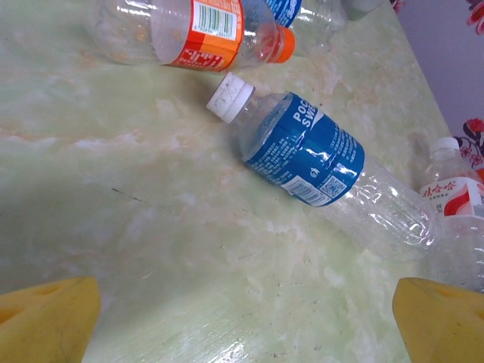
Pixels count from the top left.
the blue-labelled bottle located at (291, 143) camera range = 0.19 m
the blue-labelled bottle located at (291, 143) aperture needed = 0.06 m
